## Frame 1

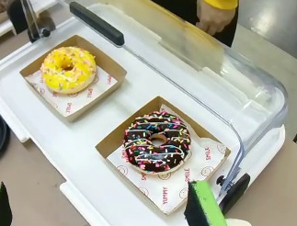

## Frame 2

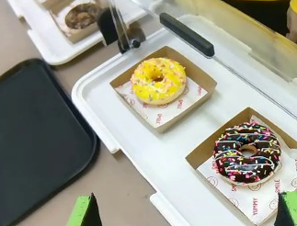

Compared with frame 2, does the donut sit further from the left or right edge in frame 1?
right
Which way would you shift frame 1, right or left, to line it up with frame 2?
right
